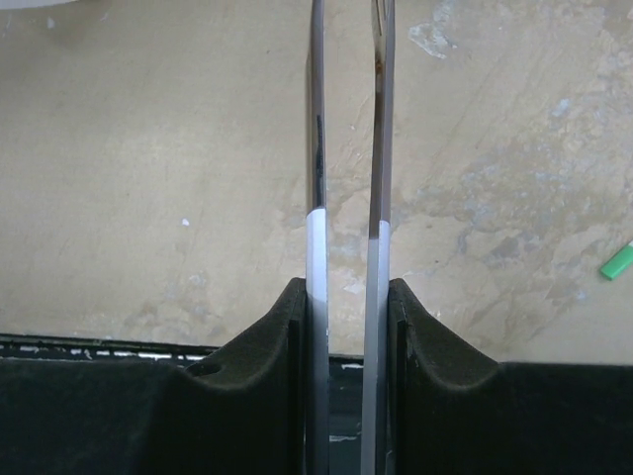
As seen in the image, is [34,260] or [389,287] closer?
[389,287]

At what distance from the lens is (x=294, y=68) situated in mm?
313

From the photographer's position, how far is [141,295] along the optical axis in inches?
13.40

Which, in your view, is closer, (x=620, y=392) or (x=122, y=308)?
(x=620, y=392)

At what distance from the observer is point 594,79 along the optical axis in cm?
30.4

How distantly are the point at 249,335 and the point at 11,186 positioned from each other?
321mm

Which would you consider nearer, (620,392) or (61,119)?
(620,392)

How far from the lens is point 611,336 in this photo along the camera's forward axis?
33.0 cm

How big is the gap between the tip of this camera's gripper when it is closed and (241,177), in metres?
0.199

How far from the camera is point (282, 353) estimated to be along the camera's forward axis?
8.3 centimetres

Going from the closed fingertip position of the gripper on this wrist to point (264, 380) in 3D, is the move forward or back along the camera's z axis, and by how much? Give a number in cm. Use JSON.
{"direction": "back", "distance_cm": 8.4}

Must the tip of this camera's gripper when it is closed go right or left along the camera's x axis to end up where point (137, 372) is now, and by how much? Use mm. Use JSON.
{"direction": "left", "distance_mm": 26}

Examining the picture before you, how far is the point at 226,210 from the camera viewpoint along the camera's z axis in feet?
1.079

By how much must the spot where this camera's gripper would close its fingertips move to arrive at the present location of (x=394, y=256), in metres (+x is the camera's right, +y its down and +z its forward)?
(0.049, -0.003, 0.179)

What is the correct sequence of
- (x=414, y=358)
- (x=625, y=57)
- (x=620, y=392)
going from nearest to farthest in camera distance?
(x=620, y=392) → (x=414, y=358) → (x=625, y=57)

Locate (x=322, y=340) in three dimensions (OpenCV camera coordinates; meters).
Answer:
(0.002, 0.030, 0.123)

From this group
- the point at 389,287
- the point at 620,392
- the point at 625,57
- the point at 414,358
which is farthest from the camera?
the point at 625,57

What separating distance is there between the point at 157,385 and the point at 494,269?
0.328 meters

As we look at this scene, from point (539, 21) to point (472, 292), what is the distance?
20.9cm

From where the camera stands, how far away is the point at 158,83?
1.046 feet

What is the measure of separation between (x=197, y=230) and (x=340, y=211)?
0.109 m

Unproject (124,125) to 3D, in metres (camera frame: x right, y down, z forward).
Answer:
(-0.139, -0.082, 0.324)

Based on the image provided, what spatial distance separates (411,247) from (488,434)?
29.0 cm

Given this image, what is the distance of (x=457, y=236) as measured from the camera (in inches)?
12.77

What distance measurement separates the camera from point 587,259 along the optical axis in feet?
1.056

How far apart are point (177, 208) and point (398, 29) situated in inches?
8.24

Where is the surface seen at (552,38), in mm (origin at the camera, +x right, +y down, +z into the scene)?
(175, -148, 301)
